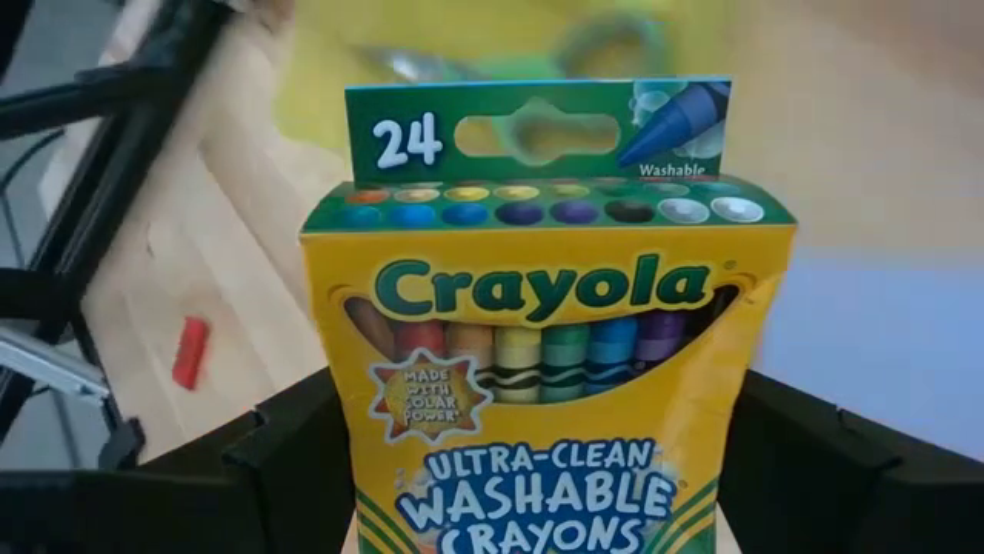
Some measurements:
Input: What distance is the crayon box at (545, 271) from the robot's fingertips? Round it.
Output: Roughly 0.05m.
